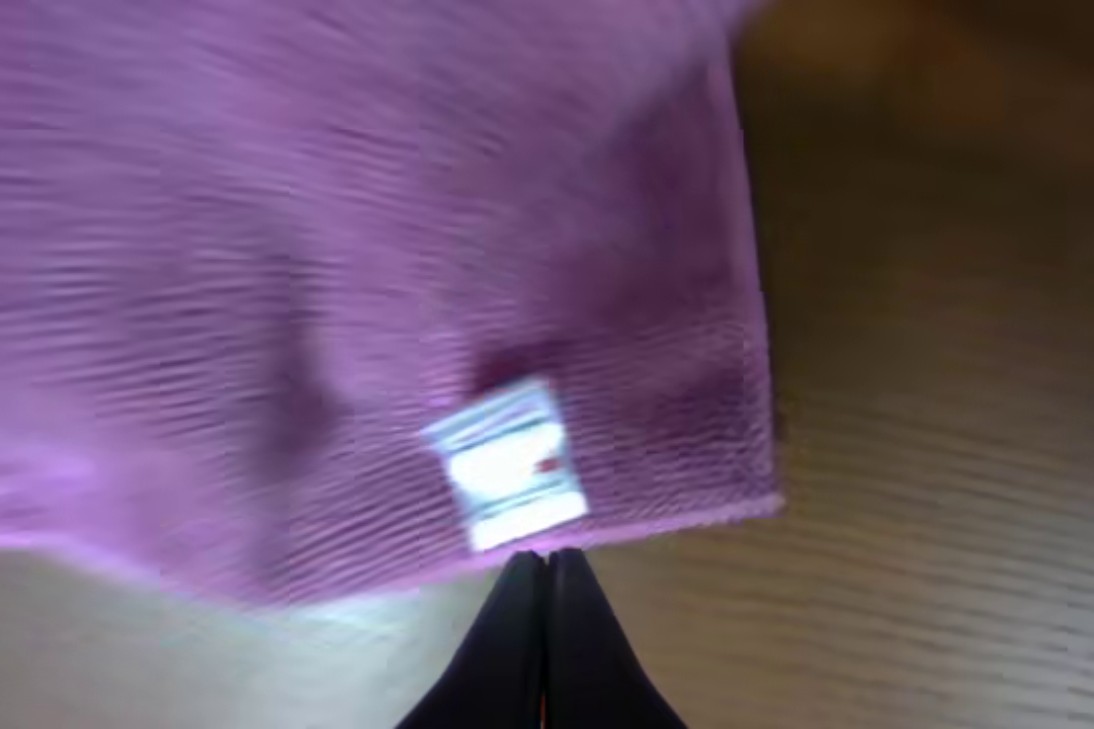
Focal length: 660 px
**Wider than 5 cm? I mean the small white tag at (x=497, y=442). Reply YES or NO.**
NO

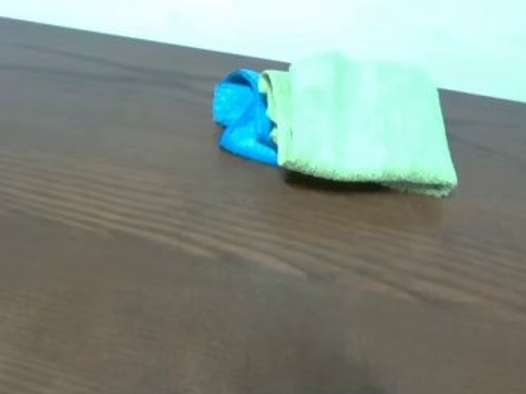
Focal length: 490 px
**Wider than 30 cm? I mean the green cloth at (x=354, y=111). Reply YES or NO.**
NO

